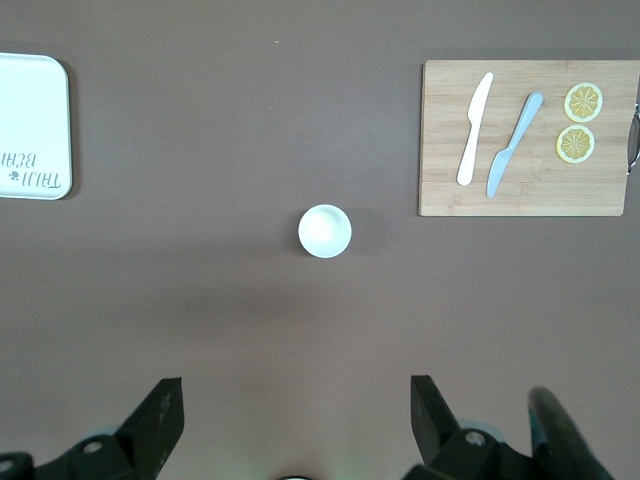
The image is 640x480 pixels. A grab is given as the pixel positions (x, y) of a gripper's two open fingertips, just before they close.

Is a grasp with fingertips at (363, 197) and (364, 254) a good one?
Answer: No

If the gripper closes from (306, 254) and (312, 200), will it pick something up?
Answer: Yes

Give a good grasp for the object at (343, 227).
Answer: [[296, 228], [352, 226]]

